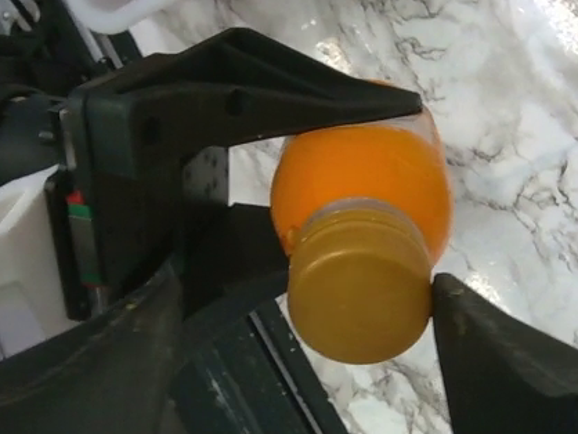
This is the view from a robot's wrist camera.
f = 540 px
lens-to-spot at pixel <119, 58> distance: 49.5 centimetres.
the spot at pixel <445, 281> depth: 13.1 centimetres.
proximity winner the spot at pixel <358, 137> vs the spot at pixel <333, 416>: The spot at pixel <358, 137>.
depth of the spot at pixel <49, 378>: 8.3 centimetres.
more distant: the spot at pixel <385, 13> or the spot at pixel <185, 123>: The spot at pixel <385, 13>.
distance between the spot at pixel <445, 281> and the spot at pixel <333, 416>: 35.2 centimetres.
